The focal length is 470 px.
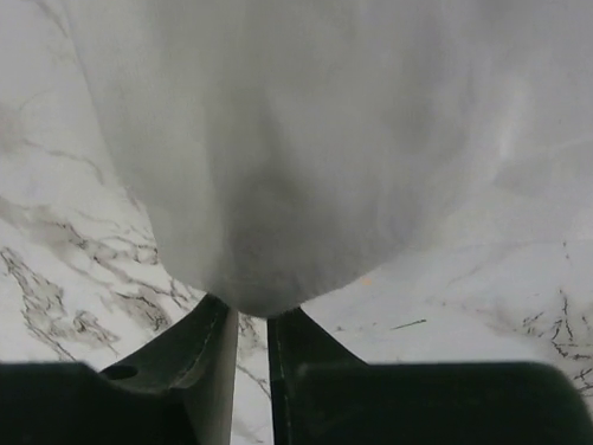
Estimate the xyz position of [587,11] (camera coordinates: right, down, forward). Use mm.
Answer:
(52, -38, 86)

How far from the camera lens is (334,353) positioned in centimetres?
8.5

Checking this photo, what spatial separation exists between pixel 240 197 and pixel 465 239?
0.213ft

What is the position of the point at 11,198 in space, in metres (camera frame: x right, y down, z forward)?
(-0.090, -0.008, 0.140)

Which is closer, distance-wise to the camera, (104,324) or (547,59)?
(547,59)

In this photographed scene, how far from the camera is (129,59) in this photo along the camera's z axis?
10.3cm

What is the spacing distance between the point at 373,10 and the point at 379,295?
0.094 metres

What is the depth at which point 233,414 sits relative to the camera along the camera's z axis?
0.250m

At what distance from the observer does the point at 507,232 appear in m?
0.131

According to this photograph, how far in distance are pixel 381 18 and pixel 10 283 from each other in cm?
16.9

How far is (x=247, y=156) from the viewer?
120 mm

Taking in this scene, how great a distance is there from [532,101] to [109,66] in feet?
0.307

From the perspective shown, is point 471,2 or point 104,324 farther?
point 104,324

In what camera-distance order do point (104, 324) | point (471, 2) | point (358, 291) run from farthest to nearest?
point (104, 324) → point (358, 291) → point (471, 2)

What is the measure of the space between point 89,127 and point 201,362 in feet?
0.237

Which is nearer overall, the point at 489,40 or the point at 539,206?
the point at 489,40

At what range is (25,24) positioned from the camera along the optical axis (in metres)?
0.098

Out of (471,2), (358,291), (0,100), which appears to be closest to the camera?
(471,2)

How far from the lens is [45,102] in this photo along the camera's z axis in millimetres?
113

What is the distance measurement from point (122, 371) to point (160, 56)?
6.8cm

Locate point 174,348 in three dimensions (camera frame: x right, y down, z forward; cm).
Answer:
(-2.3, 2.4, 8.6)

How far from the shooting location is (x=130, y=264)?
159 mm

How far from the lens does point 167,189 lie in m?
0.132
